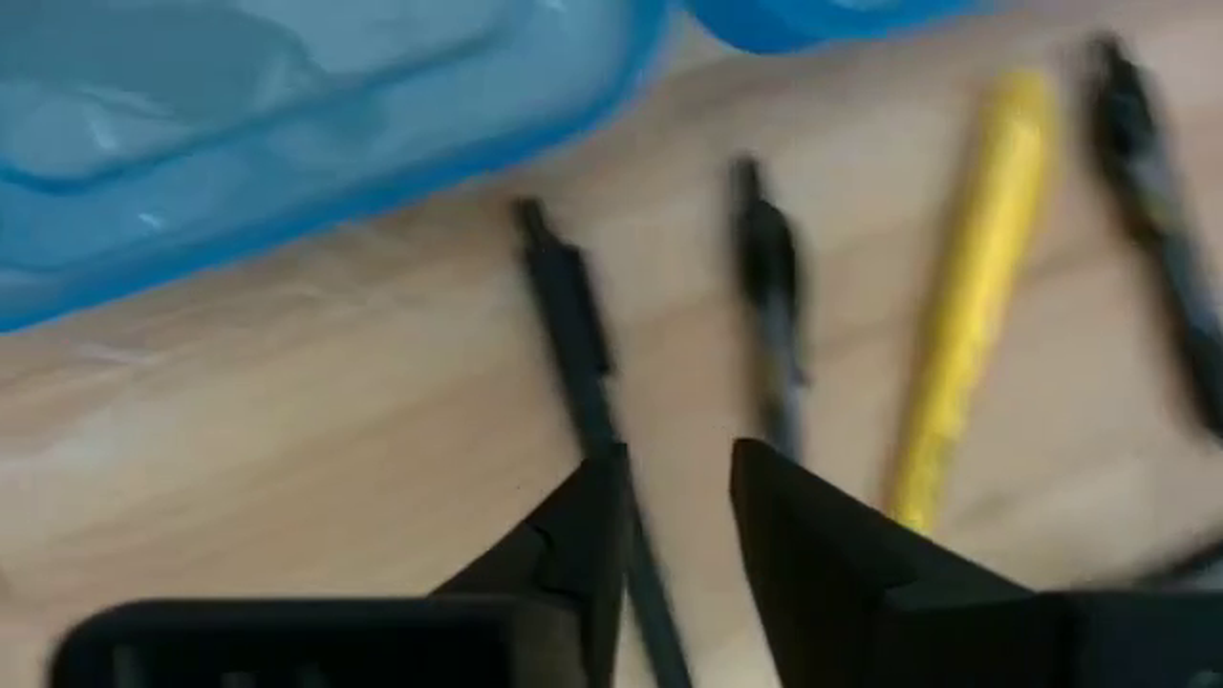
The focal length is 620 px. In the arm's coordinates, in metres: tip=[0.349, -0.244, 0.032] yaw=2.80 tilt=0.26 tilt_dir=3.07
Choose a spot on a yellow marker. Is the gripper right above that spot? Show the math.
Yellow marker: pixel (1017, 136)
Going straight down, the gripper lands at: (621, 390)
Error right in the image ≈ 0.093 m
Error up in the image ≈ 0.057 m
Image right, in the arm's axes = (cos(yaw), sin(yaw)) = (cos(2.80), sin(2.80)) = (-0.942, 0.335)
Image up, in the arm's axes = (-sin(yaw), cos(yaw)) = (-0.335, -0.942)
Move = error right × image right + error up × image up = 0.093 × (-0.942, 0.335) + 0.057 × (-0.335, -0.942) = (-0.107, -0.023) m
New position = tip + move = (0.349, -0.244) + (-0.107, -0.023) = (0.242, -0.267) m
Distance to move = √((-0.107)² + (-0.023)²) = 0.109 m
Lined up (within 0.02 m)? 0.109 ≥ 0.02, so no
